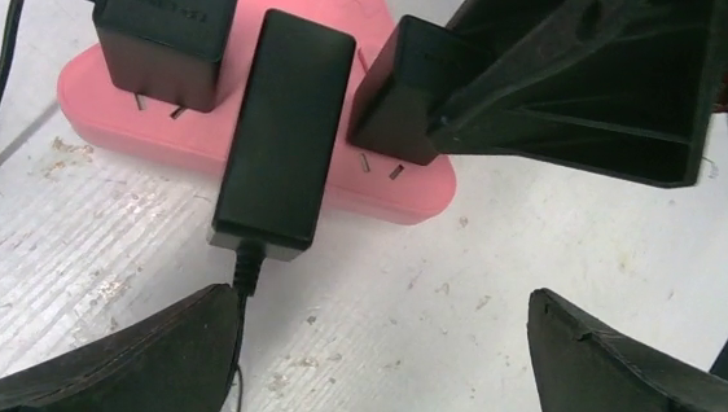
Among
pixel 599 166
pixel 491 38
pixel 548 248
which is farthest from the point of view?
pixel 548 248

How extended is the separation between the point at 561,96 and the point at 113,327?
0.20 m

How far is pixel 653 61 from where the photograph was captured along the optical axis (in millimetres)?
133

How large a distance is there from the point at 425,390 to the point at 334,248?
0.09m

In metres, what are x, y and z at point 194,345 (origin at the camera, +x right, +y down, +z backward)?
(-0.036, 0.030, -0.123)

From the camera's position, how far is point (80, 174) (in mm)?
245

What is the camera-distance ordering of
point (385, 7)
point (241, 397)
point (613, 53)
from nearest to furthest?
point (613, 53) → point (385, 7) → point (241, 397)

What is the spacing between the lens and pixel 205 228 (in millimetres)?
258

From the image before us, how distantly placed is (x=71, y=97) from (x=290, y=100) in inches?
3.27

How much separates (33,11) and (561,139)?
221 mm

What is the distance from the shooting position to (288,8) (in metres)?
0.23

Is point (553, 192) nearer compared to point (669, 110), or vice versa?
point (669, 110)

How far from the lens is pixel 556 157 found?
0.562ft

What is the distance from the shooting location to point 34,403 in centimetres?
7.4

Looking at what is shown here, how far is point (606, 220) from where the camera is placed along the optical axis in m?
0.32

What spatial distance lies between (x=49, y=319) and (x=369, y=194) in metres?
0.14

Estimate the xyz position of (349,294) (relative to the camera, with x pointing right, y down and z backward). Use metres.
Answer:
(-0.007, 0.044, -0.275)

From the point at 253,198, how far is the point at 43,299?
0.429 ft

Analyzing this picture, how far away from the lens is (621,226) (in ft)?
1.07

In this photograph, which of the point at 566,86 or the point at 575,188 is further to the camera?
the point at 575,188

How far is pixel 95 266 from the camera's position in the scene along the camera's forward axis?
24.4 centimetres

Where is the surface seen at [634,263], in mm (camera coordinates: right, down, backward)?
(163, 35, -326)

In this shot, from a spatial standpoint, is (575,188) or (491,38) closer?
(491,38)
